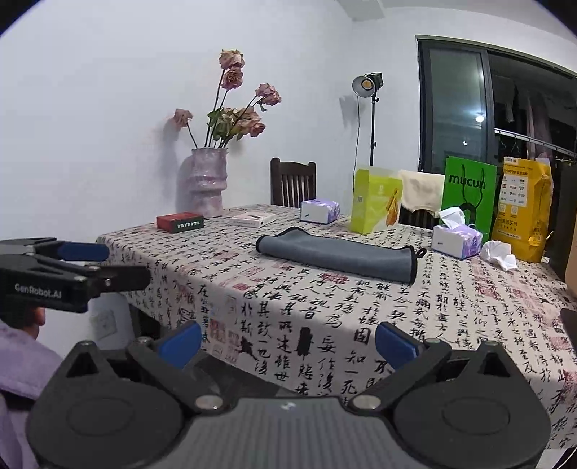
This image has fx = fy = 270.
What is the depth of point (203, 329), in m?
0.43
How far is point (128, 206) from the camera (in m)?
0.74
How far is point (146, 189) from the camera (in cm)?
78.4
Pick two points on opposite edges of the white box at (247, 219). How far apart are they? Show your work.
Actual size ~ 14.8 cm
Endpoints: (229, 219), (275, 219)
Size in pixels = 275 - 229 = 46 px
